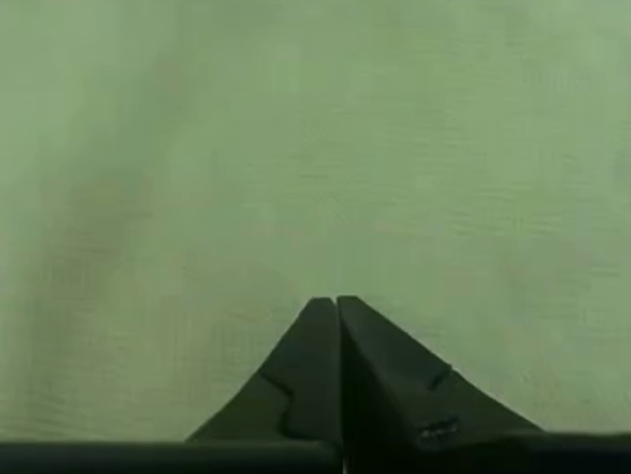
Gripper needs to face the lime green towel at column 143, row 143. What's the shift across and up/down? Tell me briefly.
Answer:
You'd go 1.6 inches left and 0.9 inches up.
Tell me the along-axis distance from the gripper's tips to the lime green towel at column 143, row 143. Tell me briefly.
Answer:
1.6 inches.
